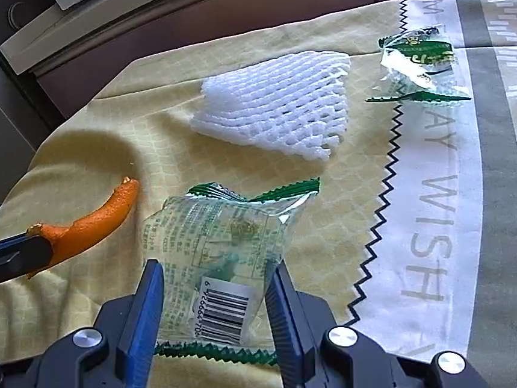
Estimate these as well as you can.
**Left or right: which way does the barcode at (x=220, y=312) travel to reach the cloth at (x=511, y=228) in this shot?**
Right

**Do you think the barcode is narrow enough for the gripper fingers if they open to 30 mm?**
Yes

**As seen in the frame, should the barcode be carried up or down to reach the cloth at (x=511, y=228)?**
Up

